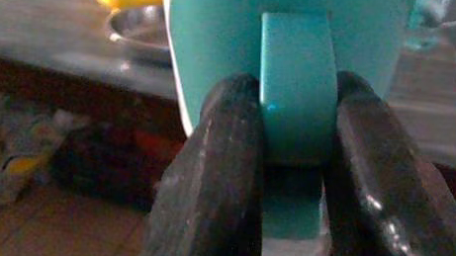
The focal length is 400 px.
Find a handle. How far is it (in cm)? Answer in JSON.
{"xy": [299, 90], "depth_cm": 7.5}
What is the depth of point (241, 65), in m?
0.10
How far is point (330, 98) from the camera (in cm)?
7.5
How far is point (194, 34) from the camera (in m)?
0.11
